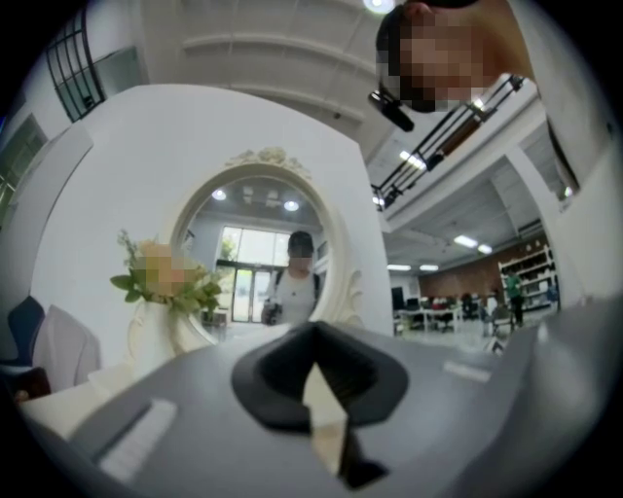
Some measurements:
Give the depth of the surface at column 396, row 139 relative to the camera. Measure in m.
Answer:
~3.55 metres
Please report the distance between the lens and the surface at column 191, row 200. Measure in m.
Answer:
~0.34 metres
What's the depth of the surface at column 398, row 184 in this frame? Measure in m.
Answer:
~3.03 metres
farther from camera: the surface at column 319, row 242 or the surface at column 432, row 277?
Answer:
the surface at column 432, row 277
Is the surface at column 433, row 231 less than 1.7 metres out from the lens?
Answer:
no
What's the spatial distance between the surface at column 396, row 139 and the surface at column 191, row 200? Measure in m.
Answer:
~5.46 metres
